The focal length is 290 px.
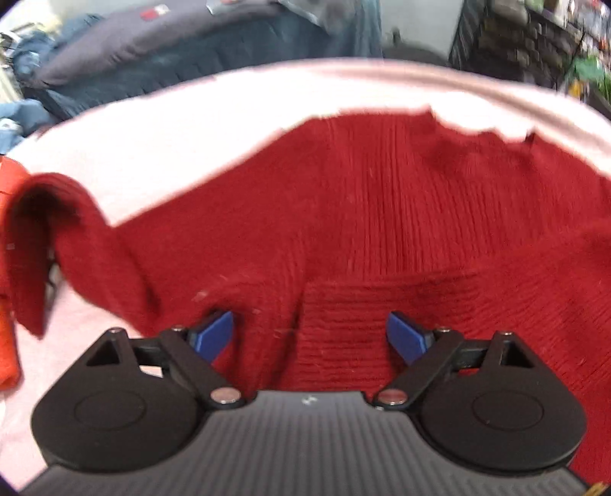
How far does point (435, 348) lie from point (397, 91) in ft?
1.117

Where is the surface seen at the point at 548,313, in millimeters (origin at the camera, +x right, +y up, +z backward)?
(163, -47, -139)

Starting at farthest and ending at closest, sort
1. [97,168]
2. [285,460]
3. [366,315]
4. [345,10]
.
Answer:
1. [345,10]
2. [97,168]
3. [366,315]
4. [285,460]

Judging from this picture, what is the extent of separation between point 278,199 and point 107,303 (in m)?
0.164

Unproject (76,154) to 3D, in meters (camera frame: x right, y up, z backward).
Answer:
(-0.340, 0.132, -0.295)

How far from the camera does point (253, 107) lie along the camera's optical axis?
0.312 m

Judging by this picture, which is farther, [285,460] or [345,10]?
[345,10]

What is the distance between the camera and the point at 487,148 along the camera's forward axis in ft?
0.753

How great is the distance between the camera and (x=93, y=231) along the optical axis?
162mm

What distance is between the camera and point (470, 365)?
0.082 meters

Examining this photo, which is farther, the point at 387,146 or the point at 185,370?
the point at 387,146

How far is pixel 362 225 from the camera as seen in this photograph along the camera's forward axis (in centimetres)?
19.3

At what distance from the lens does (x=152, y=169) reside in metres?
0.267

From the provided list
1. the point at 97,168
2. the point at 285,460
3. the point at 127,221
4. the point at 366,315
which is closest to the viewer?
the point at 285,460

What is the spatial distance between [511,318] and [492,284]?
0.089 feet

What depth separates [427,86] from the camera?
317mm

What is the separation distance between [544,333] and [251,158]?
267 millimetres

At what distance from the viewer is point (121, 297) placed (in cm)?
16.2

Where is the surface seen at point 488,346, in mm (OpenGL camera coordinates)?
(63, -35, -81)

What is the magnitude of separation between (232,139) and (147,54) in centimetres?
71.3

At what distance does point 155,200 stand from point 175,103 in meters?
0.183

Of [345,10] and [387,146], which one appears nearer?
[387,146]

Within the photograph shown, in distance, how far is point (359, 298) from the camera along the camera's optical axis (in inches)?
6.45
